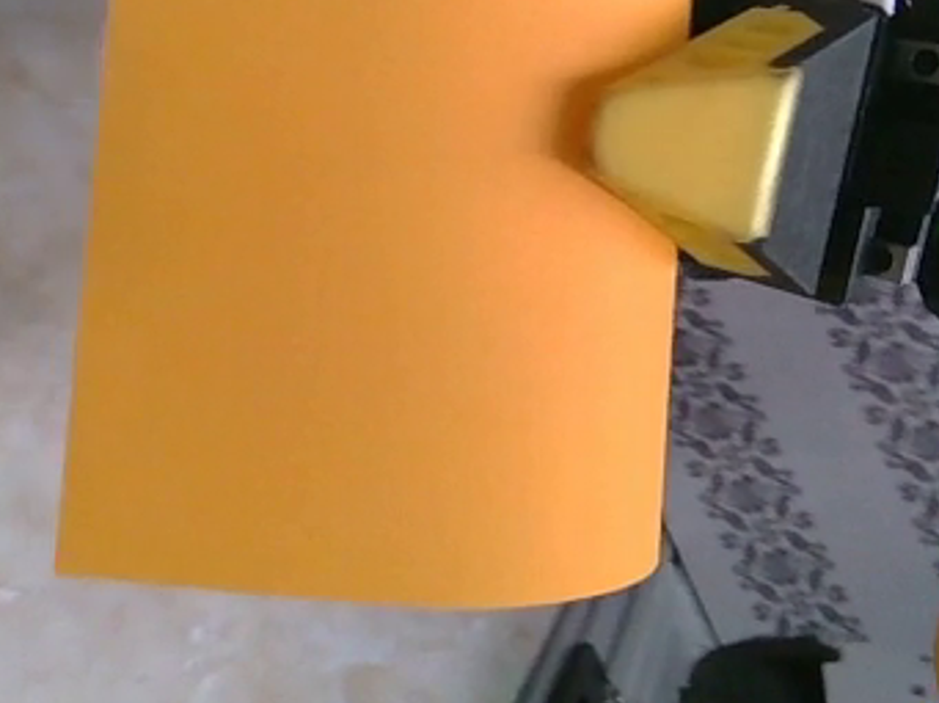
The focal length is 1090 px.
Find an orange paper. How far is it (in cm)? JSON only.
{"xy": [373, 351], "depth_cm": 19.2}
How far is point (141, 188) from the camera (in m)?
0.19
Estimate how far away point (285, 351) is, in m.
0.19
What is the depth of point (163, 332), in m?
0.19
